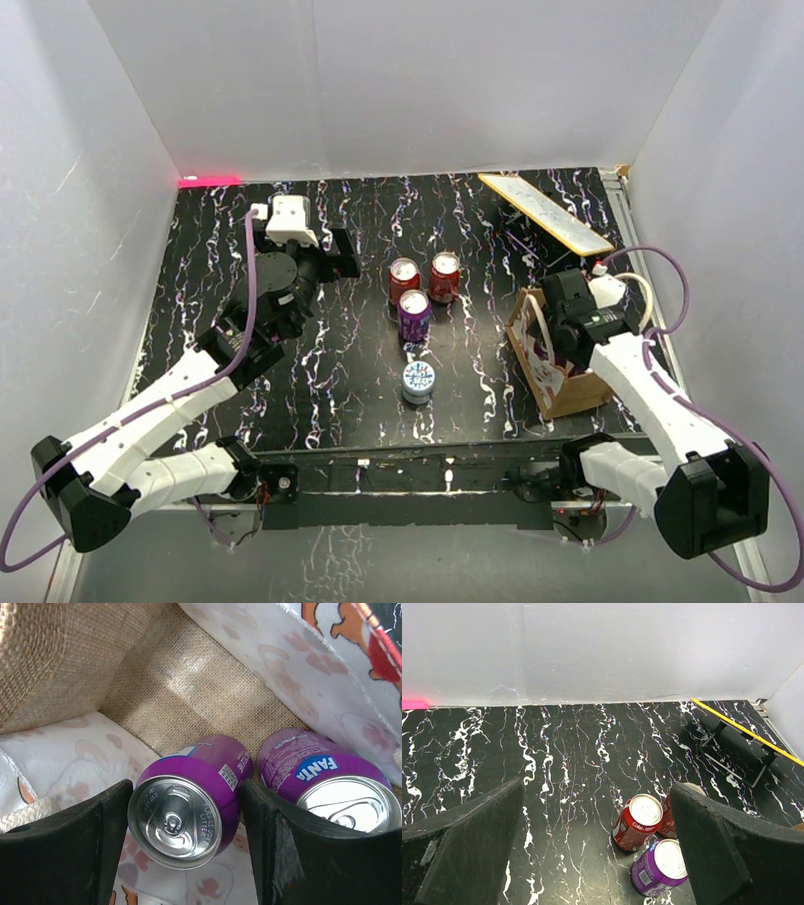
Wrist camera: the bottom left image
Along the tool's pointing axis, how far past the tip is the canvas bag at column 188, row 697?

99 mm

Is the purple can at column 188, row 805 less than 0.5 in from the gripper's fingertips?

no

